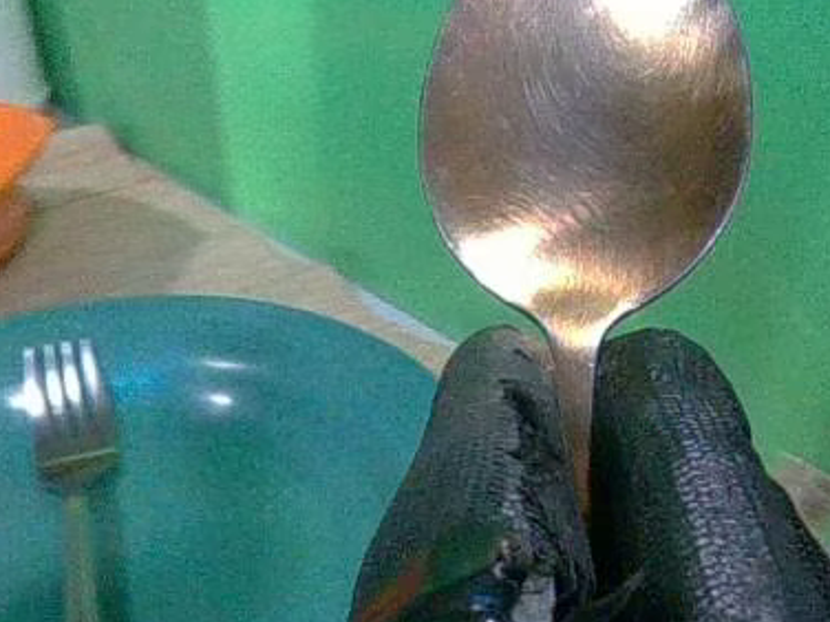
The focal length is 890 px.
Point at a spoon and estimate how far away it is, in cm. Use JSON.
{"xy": [583, 89], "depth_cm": 10.9}
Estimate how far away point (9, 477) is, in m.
0.26
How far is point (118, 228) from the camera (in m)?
0.41
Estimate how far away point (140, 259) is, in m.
0.39
